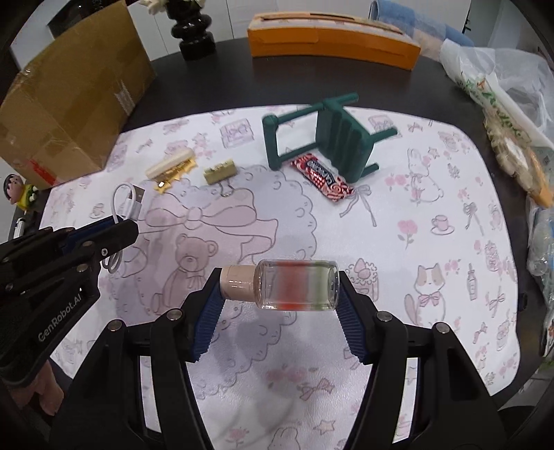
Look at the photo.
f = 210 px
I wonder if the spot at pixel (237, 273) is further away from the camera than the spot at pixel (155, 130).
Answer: no
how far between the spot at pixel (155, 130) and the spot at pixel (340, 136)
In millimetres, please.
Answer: 253
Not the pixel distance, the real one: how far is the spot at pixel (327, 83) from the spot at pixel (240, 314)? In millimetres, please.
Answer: 319
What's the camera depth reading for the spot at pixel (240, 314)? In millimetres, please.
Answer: 159
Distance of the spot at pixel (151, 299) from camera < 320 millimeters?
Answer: yes
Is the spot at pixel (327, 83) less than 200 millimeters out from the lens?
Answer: no
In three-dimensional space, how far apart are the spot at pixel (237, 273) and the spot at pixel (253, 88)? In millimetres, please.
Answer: 276
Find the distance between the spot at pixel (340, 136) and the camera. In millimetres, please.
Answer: 165
